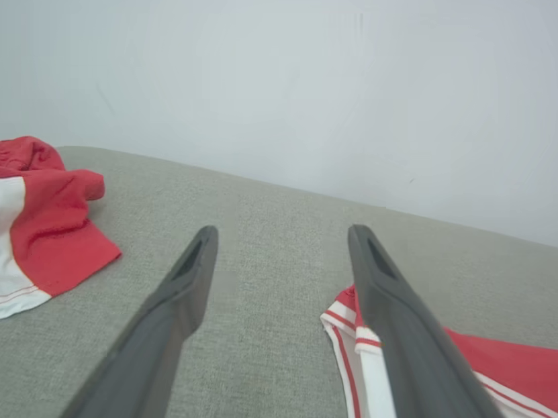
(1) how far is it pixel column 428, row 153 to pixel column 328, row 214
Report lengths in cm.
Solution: 32 cm
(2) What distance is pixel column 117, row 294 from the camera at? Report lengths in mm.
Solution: 236 mm
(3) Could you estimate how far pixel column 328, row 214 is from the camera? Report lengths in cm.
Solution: 41 cm
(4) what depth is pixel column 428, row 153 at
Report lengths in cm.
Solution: 62 cm
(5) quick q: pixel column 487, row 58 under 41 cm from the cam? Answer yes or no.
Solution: no
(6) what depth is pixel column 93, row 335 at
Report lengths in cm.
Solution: 21 cm
